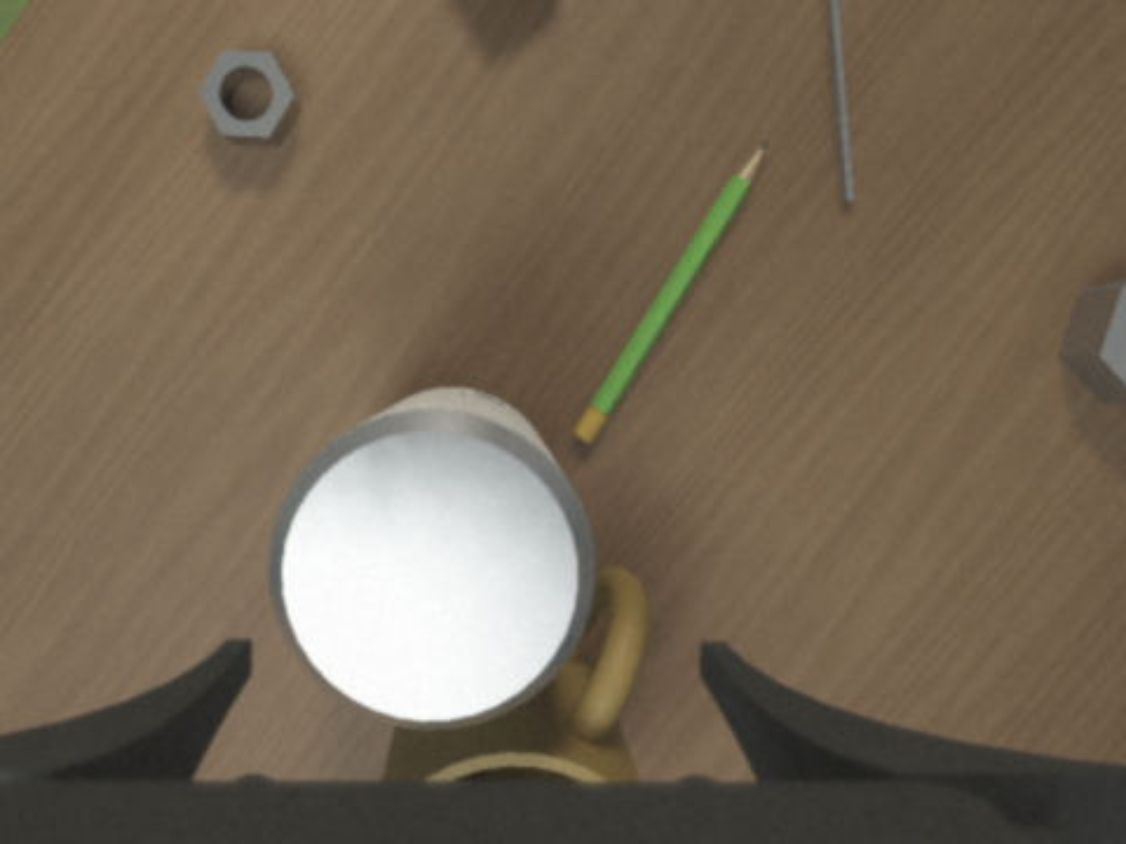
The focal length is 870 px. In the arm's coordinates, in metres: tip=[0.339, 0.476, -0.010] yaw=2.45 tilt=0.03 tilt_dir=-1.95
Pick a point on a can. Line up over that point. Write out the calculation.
Can: at (432, 563)
Where the gripper would land: (478, 593)
Offset right in the picture ~ -0.010 m
Offset up in the picture ~ 0.006 m
Picture right, in the arm's axes = (cos(yaw), sin(yaw)) = (cos(2.45), sin(2.45)) = (-0.770, 0.638)
Picture up, in the arm's axes = (-sin(yaw), cos(yaw)) = (-0.638, -0.770)
Move = offset right * picture right + offset up * picture up = -0.010 * (-0.770, 0.638) + 0.006 * (-0.638, -0.770) = (0.004, -0.011) m
Target = tip + move = (0.339, 0.476) + (0.004, -0.011) = (0.343, 0.465) m
Distance to move = sqrt(0.004**2 + (-0.011)**2) = 0.012 m
Lined up before the move (within 0.02 m)? 0.012 < 0.02, so yes
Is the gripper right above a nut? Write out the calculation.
Nut: at (242, 73)
Where the gripper would land: (478, 593)
Offset right in the picture ~ -0.078 m
Offset up in the picture ~ 0.134 m
Picture right, in the arm's axes = (cos(yaw), sin(yaw)) = (cos(2.45), sin(2.45)) = (-0.770, 0.638)
Picture up, in the arm's axes = (-sin(yaw), cos(yaw)) = (-0.638, -0.770)
Move = offset right * picture right + offset up * picture up = -0.078 * (-0.770, 0.638) + 0.134 * (-0.638, -0.770) = (-0.025, -0.153) m
Target = tip + move = (0.339, 0.476) + (-0.025, -0.153) = (0.314, 0.323) m
Distance to move = sqrt((-0.025)**2 + (-0.153)**2) = 0.155 m
Lined up (within 0.02 m)? 0.155 >= 0.02, so no
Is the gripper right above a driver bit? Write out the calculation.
Driver bit: at (840, 101)
Where the gripper would land: (478, 593)
Offset right in the picture ~ 0.114 m
Offset up in the picture ~ 0.129 m
Picture right, in the arm's axes = (cos(yaw), sin(yaw)) = (cos(2.45), sin(2.45)) = (-0.770, 0.638)
Picture up, in the arm's axes = (-sin(yaw), cos(yaw)) = (-0.638, -0.770)
Move = offset right * picture right + offset up * picture up = 0.114 * (-0.770, 0.638) + 0.129 * (-0.638, -0.770) = (-0.170, -0.027) m
Target = tip + move = (0.339, 0.476) + (-0.170, -0.027) = (0.169, 0.449) m
Distance to move = sqrt((-0.170)**2 + (-0.027)**2) = 0.172 m
Lined up (within 0.02 m)? 0.172 >= 0.02, so no
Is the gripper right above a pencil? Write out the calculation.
Pencil: at (669, 298)
Where the gripper would land: (478, 593)
Offset right in the picture ~ 0.059 m
Offset up in the picture ~ 0.066 m
Picture right, in the arm's axes = (cos(yaw), sin(yaw)) = (cos(2.45), sin(2.45)) = (-0.770, 0.638)
Picture up, in the arm's axes = (-sin(yaw), cos(yaw)) = (-0.638, -0.770)
Move = offset right * picture right + offset up * picture up = 0.059 * (-0.770, 0.638) + 0.066 * (-0.638, -0.770) = (-0.088, -0.013) m
Target = tip + move = (0.339, 0.476) + (-0.088, -0.013) = (0.251, 0.463) m
Distance to move = sqrt((-0.088)**2 + (-0.013)**2) = 0.089 m
Lined up (within 0.02 m)? 0.089 >= 0.02, so no
